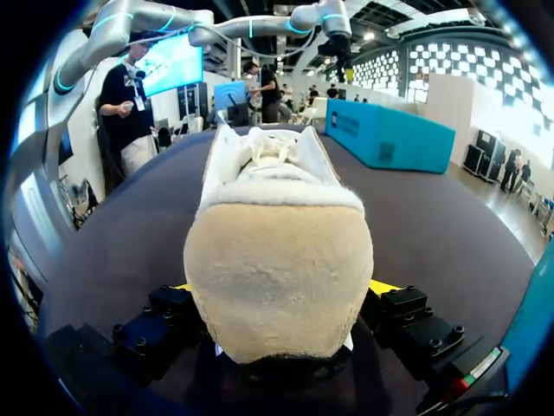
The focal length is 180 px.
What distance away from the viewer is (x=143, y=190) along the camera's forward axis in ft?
0.965

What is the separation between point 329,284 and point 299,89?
6907 millimetres

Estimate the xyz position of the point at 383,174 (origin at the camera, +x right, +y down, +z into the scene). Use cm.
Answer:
(20.0, -8.1, 34.2)

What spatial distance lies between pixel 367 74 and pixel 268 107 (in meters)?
5.279

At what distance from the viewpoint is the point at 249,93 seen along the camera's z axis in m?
2.677

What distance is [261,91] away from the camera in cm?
236.9

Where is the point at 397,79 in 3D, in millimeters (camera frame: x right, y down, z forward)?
(3679, -4531, 4089)

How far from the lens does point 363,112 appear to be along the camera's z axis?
35.1cm

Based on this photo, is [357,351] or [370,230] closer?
[357,351]

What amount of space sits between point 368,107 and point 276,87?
270.0 cm

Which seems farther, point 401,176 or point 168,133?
point 168,133

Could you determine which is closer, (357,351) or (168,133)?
(357,351)

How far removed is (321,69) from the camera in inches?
205.51

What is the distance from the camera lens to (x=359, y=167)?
0.367m

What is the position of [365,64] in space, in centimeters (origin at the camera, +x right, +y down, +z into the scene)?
(289.3, -560.9, 471.4)

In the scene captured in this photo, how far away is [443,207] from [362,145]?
0.765 feet

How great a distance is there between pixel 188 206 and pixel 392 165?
1.383 ft

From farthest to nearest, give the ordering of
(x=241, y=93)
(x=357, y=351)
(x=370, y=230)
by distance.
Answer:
(x=241, y=93) > (x=370, y=230) > (x=357, y=351)

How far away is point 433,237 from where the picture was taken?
188 millimetres

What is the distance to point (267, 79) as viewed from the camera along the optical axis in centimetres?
220.2

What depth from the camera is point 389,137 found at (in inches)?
12.77

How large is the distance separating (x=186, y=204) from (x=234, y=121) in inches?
101.91

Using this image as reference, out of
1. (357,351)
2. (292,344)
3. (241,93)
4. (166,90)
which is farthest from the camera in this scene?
(241,93)
